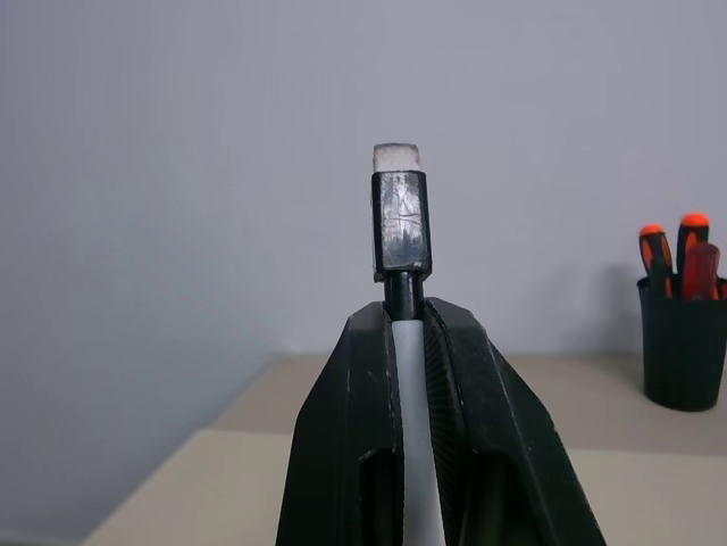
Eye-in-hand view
> Point (498,365): less than 3 cm from camera? Reply YES or NO.
NO
> How far does the camera sit from point (411,328) in centimeters?
9.7 cm
> I need the actual distance from point (476,348) to point (429,428), not the on-screen one. Give it in centimeters.
2.2 cm
> Give me the range from the camera to point (444,473). Give it in centimeters.
6.9 cm
> What's the depth to point (470,382) in centimeters?
6.6 cm
> Tell me how far into the scene point (407,316) sits, measured from the camera. Give it in centimeters.
9.9 cm
